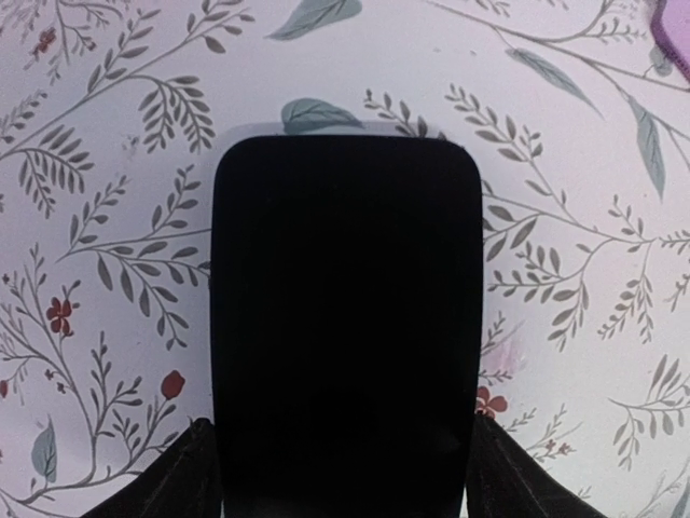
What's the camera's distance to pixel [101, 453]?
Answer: About 9.6 cm
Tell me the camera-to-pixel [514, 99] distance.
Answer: About 10.1 cm
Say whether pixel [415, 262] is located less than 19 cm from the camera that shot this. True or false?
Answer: True
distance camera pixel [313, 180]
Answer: About 9.2 cm
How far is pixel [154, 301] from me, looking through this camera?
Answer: About 9.8 cm
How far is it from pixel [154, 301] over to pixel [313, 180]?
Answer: About 5.8 cm
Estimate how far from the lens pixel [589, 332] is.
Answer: About 9.9 cm
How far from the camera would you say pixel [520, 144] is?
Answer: About 10.0 cm
